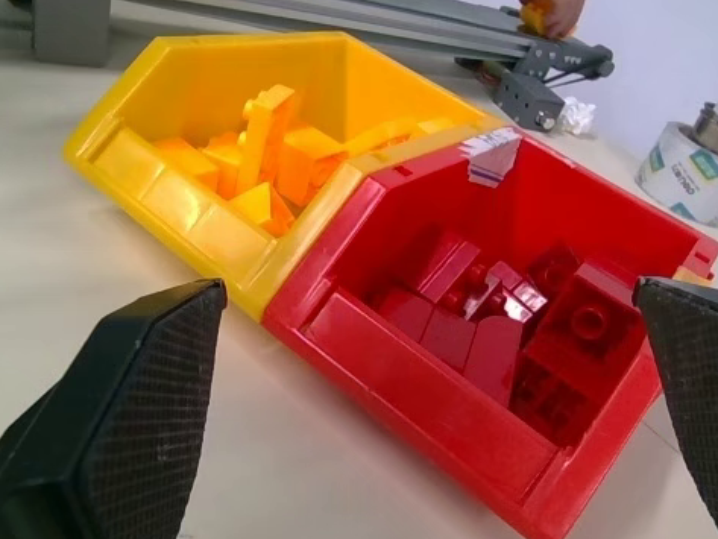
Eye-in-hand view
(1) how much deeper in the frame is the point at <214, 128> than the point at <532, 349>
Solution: 55 millimeters
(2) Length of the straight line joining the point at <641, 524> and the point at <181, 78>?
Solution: 257 millimeters
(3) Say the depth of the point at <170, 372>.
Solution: 79 millimeters
